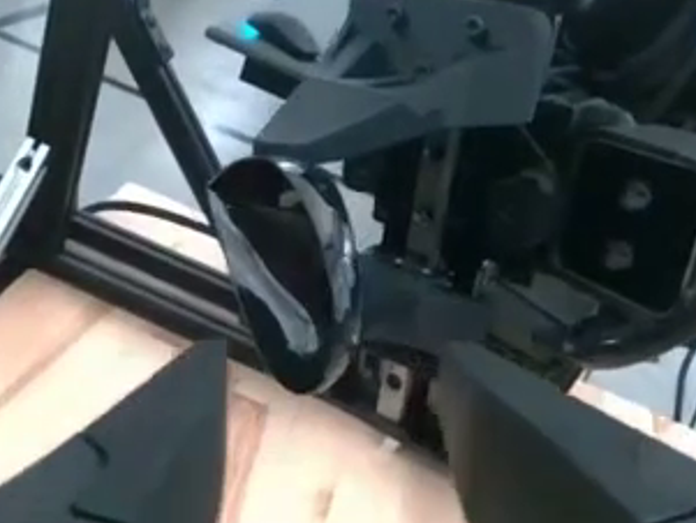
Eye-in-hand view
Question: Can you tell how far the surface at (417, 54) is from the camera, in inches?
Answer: 8.2 in

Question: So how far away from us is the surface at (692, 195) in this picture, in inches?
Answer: 8.2 in

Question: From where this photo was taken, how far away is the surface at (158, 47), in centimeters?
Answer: 47.0 cm

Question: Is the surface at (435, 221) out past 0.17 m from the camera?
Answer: yes

